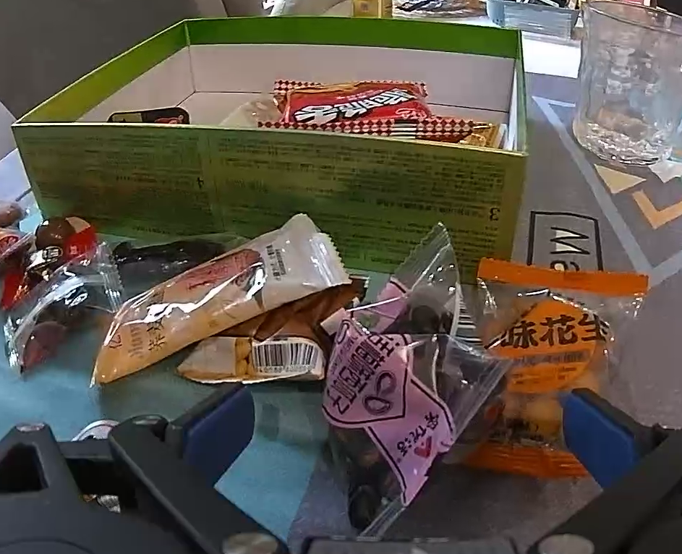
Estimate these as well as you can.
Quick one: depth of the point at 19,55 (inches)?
Roughly 29.3 in.
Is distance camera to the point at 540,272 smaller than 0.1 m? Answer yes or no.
No.
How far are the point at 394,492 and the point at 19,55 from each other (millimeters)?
Roughly 933 mm.
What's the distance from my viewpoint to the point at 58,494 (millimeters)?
Roughly 67 mm.
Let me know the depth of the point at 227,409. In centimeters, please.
Roughly 11.6 cm.
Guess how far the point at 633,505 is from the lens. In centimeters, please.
Roughly 6.1 cm.
